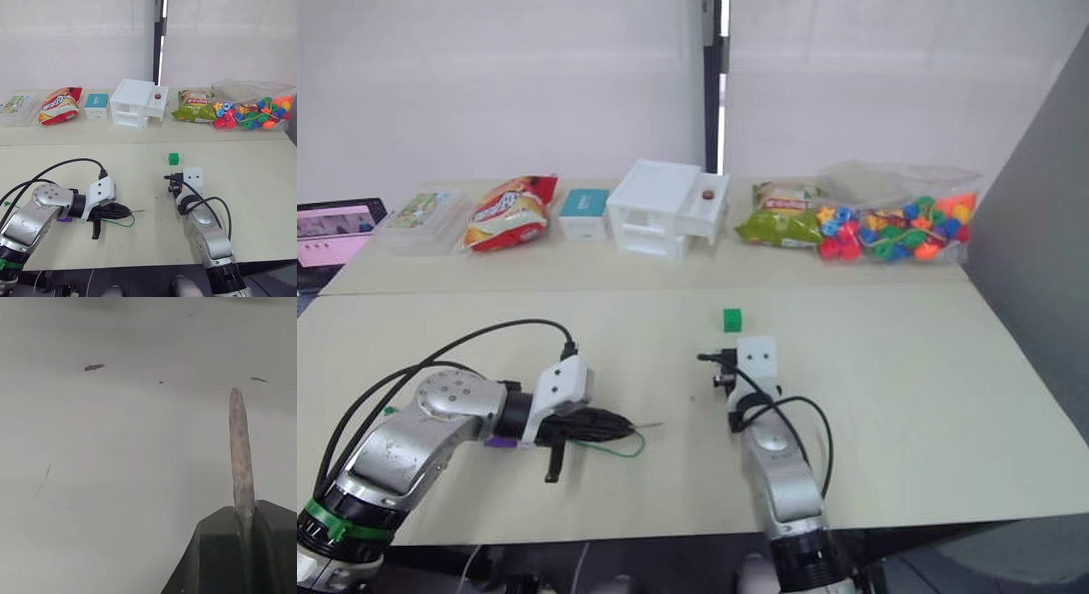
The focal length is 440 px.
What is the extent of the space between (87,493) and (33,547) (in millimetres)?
21

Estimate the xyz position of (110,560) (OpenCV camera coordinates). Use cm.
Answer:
(-1.0, 3.1, 11.9)

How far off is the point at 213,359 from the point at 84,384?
4.5 cm

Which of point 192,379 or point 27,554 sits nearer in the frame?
point 27,554

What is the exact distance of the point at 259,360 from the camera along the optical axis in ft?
0.516

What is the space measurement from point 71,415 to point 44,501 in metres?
0.031

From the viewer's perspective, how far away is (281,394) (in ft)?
0.489

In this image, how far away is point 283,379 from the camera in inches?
6.01

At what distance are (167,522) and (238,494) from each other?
0.103 feet

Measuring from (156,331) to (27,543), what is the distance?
8.8 centimetres

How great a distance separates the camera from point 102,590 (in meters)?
0.115

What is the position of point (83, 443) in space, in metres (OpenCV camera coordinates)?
(-0.020, -0.001, 0.140)

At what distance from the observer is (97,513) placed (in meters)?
0.127

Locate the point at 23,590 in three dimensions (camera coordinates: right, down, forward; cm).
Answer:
(-3.2, 3.7, 11.6)

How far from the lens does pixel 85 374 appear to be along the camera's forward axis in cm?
15.6

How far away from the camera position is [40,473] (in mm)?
135

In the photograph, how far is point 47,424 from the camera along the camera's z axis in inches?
5.69

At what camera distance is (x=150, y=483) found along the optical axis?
5.17 inches
